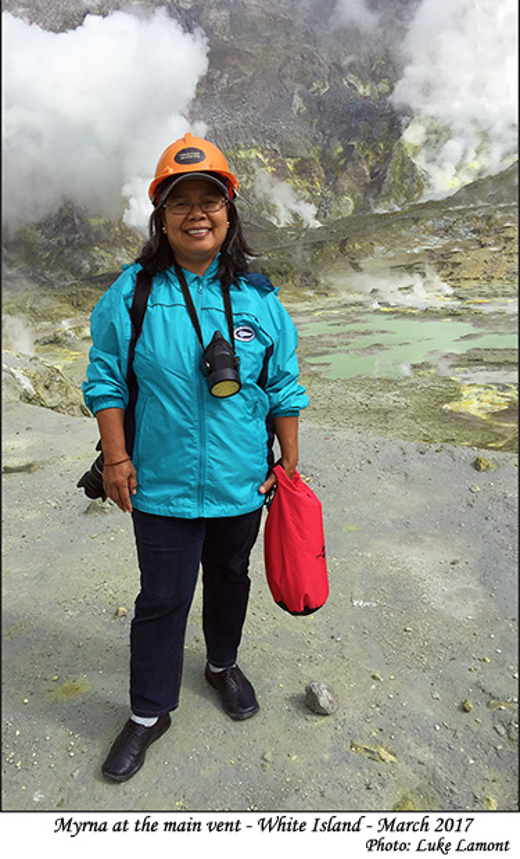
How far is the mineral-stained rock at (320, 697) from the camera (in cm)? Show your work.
Opposite edges: (320, 682), (320, 716)
True span ≈ 8.6 cm
Span in pixels = 716 - 682 = 34 px
Focal length ≈ 590 px
Distance from the camera = focal length * true span / span in pixels = 590 * 8.6 / 34 = 149.2 cm
